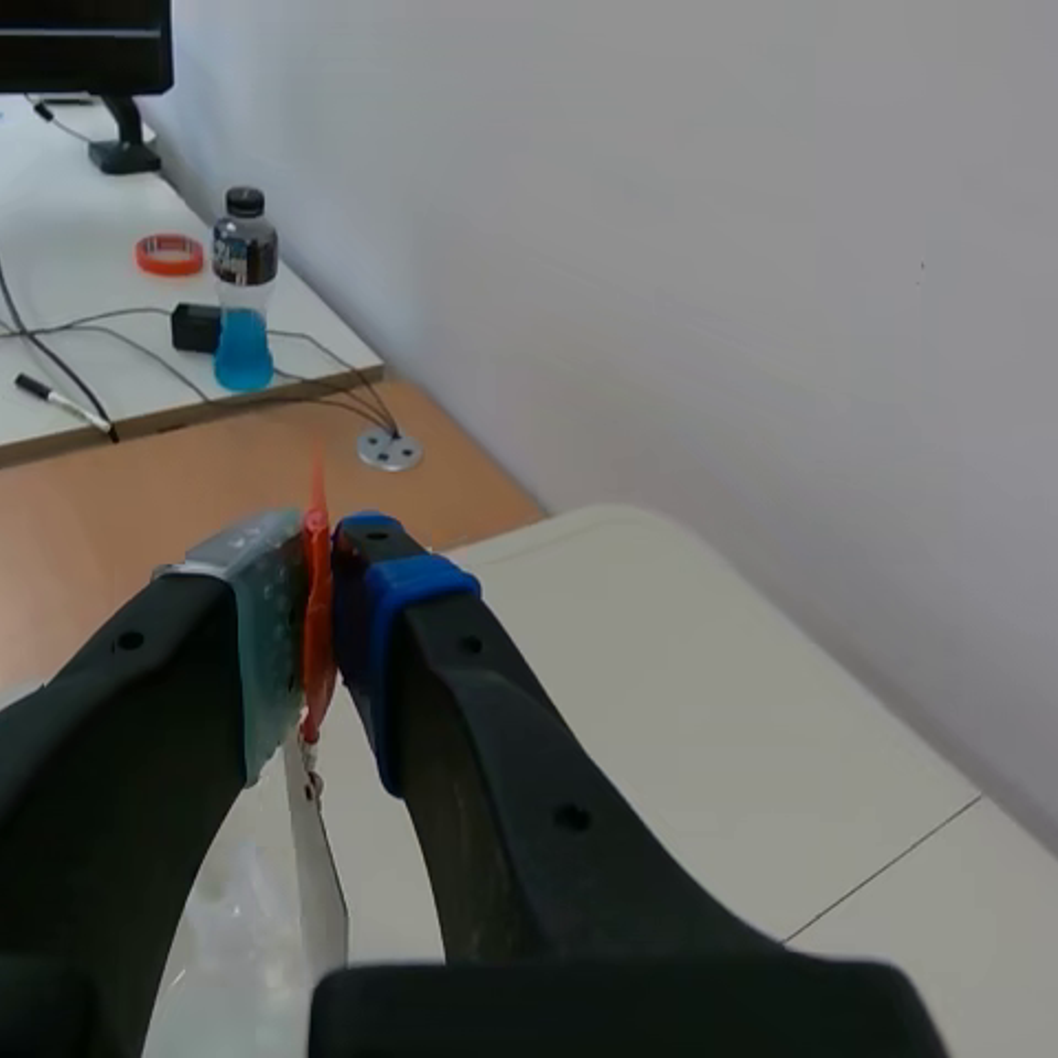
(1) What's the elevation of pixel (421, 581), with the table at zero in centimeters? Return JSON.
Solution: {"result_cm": 29.4}
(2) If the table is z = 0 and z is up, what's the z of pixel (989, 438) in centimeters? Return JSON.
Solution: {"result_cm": 10.6}
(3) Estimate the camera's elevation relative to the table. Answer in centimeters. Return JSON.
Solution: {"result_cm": 36.6}
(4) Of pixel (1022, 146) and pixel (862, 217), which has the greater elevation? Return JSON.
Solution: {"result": "pixel (1022, 146)"}
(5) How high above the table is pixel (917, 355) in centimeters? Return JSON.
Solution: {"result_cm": 12.9}
